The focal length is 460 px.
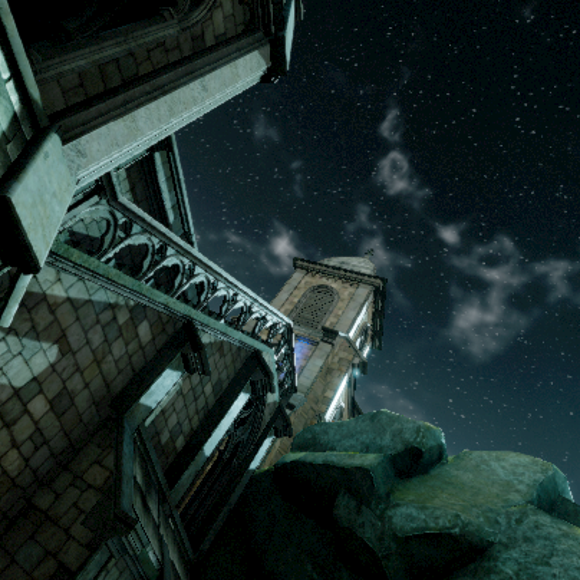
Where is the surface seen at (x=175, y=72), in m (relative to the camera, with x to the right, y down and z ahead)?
(-1.70, -3.23, 6.42)

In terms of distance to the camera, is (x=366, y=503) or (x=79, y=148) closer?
(x=79, y=148)

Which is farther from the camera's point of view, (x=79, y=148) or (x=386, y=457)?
(x=386, y=457)

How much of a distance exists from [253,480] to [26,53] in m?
13.0

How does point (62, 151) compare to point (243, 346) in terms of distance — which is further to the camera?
point (243, 346)

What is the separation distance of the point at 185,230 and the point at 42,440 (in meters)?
7.00

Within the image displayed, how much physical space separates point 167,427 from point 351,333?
1634 centimetres

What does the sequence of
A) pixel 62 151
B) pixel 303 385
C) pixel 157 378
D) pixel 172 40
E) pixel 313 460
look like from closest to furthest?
pixel 62 151
pixel 172 40
pixel 157 378
pixel 313 460
pixel 303 385

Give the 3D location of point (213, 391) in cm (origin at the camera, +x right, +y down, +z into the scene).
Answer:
(-202, 256, 1178)

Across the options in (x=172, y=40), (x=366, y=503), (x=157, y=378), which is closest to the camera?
(x=172, y=40)

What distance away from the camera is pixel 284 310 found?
87.2 feet

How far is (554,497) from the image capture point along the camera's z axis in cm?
1107

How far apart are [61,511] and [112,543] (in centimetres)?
97

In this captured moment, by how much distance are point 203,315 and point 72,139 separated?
5.64 m

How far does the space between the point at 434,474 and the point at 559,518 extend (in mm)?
2521

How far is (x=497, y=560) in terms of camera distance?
9561 mm

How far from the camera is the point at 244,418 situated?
1511 centimetres

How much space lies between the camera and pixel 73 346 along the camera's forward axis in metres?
7.06

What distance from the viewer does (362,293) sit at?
27371 mm

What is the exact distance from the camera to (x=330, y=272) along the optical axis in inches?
1133

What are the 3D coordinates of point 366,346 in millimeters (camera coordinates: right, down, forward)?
(4518, 3409, 29657)

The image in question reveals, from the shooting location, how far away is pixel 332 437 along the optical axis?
1328 cm

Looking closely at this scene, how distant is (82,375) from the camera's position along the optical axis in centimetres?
740
